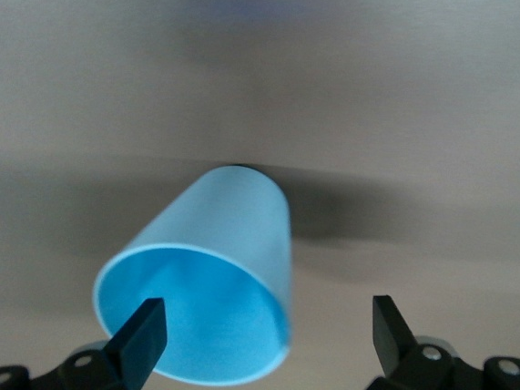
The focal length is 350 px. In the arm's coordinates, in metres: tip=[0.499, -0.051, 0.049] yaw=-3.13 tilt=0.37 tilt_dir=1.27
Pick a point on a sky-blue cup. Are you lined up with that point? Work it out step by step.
Sky-blue cup: pixel (233, 316)
Going straight down, the gripper lands at: (270, 301)
Gap right in the image ≈ -0.020 m
Gap up in the image ≈ -0.016 m
Image right, in the arm's axes = (cos(yaw), sin(yaw)) = (cos(-3.13), sin(-3.13)) = (-1.000, -0.012)
Image up, in the arm's axes = (-sin(yaw), cos(yaw)) = (0.012, -1.000)
Move = gap right × image right + gap up × image up = -0.020 × (-1.000, -0.012) + (-0.016) × (0.012, -1.000) = (0.020, 0.016) m
Target = tip + move = (0.499, -0.051) + (0.020, 0.016) = (0.519, -0.035) m
Distance to move = √(0.020² + 0.016²) = 0.026 m
Lined up (within 0.02 m)? 0.026 ≥ 0.02, so no
